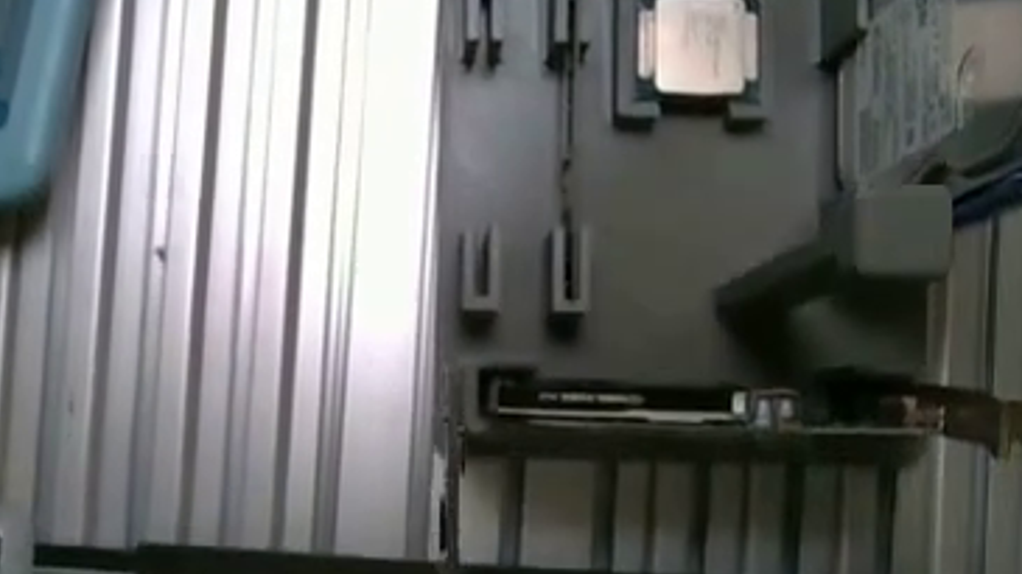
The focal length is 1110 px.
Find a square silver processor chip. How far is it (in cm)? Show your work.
Position in the image: (695, 37)
Endpoints: (637, 47), (757, 47)
Size in the image = 757 - 637 = 120 px
Real size ≈ 5.0 cm
Distance from the camera = focal length · real size / size in the image = 1110 · 5.0 / 120 = 46.2 cm
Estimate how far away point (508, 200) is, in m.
0.465
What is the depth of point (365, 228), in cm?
46.9
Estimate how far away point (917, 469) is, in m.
0.466
